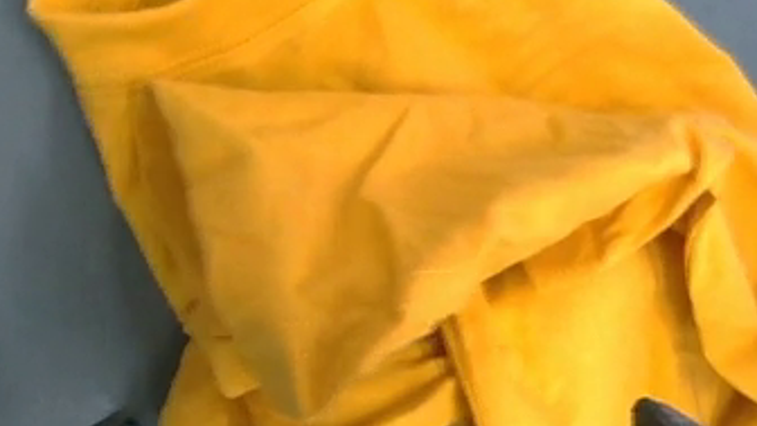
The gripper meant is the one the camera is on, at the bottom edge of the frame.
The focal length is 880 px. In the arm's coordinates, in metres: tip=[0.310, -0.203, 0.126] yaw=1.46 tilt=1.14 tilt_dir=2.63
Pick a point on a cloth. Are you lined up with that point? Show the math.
Cloth: pixel (442, 183)
Going straight down, the gripper lands at: (127, 422)
Error right in the image ≈ 0.051 m
Error up in the image ≈ 0.059 m
Image right, in the arm's axes = (cos(yaw), sin(yaw)) = (cos(1.46), sin(1.46)) = (0.111, 0.994)
Image up, in the arm's axes = (-sin(yaw), cos(yaw)) = (-0.994, 0.111)
Move = error right × image right + error up × image up = 0.051 × (0.111, 0.994) + 0.059 × (-0.994, 0.111) = (-0.053, 0.057) m
Goal = tip + move = (0.310, -0.203) + (-0.053, 0.057) = (0.257, -0.146) m
Distance to move = √((-0.053)² + 0.057²) = 0.078 m
Lined up (within 0.02 m)? 0.078 ≥ 0.02, so no
